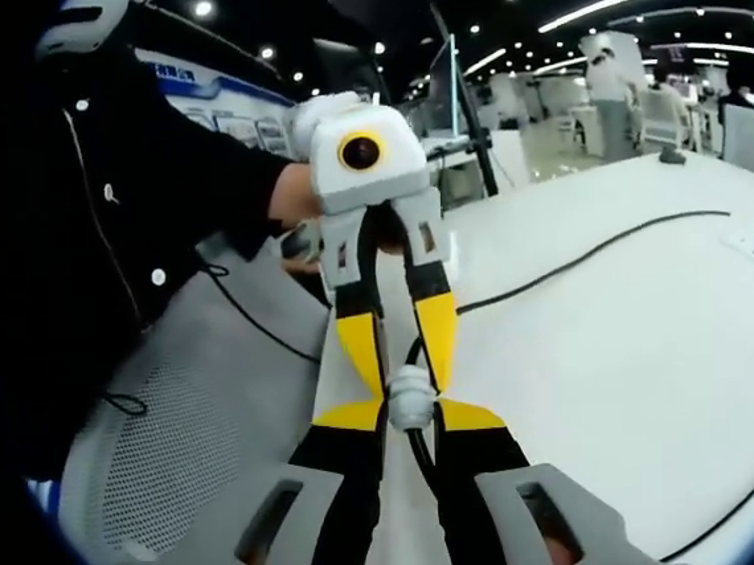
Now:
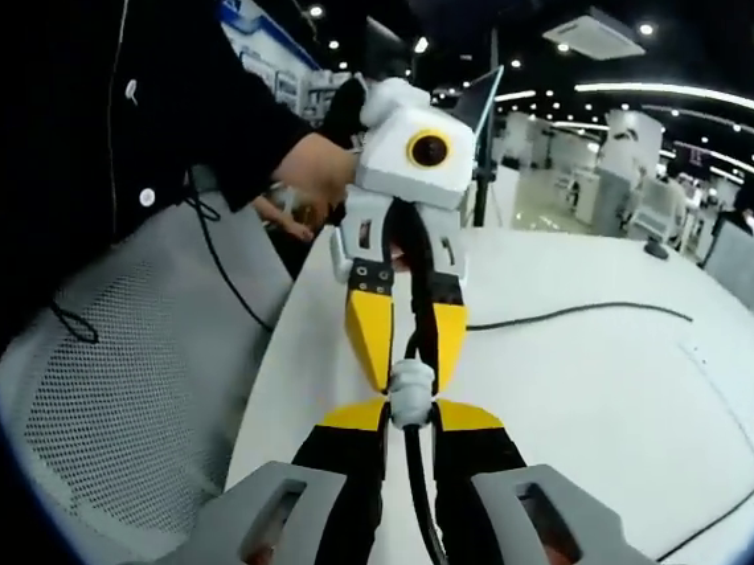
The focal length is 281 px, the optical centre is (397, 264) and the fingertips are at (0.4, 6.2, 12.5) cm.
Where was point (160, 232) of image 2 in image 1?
[186, 304]
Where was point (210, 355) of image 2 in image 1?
[268, 400]
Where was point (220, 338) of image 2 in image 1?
[272, 382]
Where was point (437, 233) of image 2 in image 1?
[414, 222]
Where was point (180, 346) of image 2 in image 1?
[237, 399]
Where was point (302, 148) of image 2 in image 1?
[285, 185]
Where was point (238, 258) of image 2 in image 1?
[266, 304]
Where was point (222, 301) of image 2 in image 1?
[263, 348]
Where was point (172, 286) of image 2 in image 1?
[212, 348]
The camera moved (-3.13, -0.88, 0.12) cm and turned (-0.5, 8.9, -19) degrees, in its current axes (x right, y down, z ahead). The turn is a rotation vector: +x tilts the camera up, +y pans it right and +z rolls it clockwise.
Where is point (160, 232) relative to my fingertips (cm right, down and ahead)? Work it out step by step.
In image 1: (186, 304)
Lens distortion: too large to triangulate
Depth by eye ≈ 19.3 cm
Right of the camera ≈ -22.4 cm
Down from the camera ≈ -3.1 cm
Offset = (right, down, depth) - fingertips = (-22.4, -3.1, 19.3) - (0.4, 6.2, 12.5) = (-22.8, -9.3, 6.8) cm
Between the fingers? no
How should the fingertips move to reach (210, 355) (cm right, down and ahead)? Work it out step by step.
In image 1: (268, 400)
Lens distortion: too large to triangulate
Depth by eye ≈ 21.0 cm
Right of the camera ≈ -17.5 cm
Down from the camera ≈ 8.5 cm
Offset = (right, down, depth) - fingertips = (-17.5, 8.5, 21.0) - (0.4, 6.2, 12.5) = (-17.9, 2.3, 8.5) cm
Between the fingers? no
